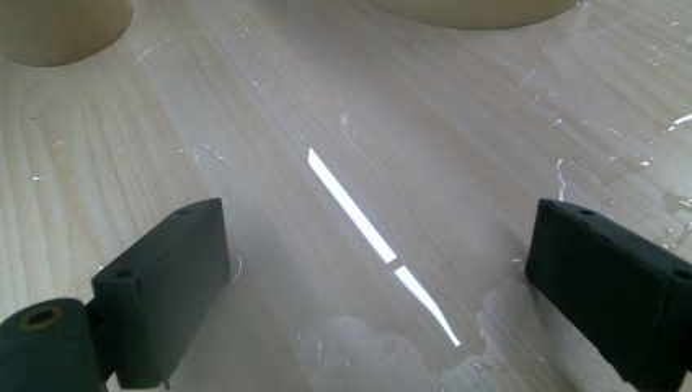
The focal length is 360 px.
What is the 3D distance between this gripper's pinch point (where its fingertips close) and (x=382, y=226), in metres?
0.006

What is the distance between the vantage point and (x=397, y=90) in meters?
0.133

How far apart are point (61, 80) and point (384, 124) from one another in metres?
0.127

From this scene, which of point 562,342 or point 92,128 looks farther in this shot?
point 92,128

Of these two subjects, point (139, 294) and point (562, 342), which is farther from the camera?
point (562, 342)

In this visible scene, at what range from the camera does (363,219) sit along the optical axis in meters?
0.109

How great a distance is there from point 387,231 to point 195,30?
120 millimetres

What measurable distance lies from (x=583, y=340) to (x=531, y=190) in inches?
1.77

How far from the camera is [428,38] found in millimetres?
147

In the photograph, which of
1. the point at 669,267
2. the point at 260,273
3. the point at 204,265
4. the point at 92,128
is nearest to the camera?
the point at 669,267

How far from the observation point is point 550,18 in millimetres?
152

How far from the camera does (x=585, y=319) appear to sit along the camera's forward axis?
0.070 m

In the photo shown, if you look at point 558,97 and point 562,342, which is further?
point 558,97

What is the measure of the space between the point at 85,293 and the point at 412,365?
3.62 inches

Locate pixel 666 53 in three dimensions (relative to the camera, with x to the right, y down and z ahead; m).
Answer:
(0.129, -0.057, 0.142)

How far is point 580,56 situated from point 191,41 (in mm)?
159

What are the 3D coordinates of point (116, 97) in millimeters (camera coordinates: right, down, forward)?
(-86, -37, 133)

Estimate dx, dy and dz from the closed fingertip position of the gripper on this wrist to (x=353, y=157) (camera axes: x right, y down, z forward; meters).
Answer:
(-0.006, -0.019, 0.007)

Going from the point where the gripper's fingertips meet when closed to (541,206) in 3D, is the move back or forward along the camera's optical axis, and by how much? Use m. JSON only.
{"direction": "back", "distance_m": 0.032}

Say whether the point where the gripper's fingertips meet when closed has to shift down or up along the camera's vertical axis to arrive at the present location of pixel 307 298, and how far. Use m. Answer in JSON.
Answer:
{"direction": "down", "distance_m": 0.022}

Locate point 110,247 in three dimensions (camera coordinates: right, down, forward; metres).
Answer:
(-0.070, 0.016, 0.105)

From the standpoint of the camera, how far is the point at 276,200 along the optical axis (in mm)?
112

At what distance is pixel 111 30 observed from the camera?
0.144 metres

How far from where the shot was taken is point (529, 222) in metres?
0.108

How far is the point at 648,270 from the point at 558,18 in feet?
0.453

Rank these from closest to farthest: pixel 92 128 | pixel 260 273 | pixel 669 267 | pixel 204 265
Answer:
pixel 669 267
pixel 204 265
pixel 260 273
pixel 92 128

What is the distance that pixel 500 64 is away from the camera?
0.139m
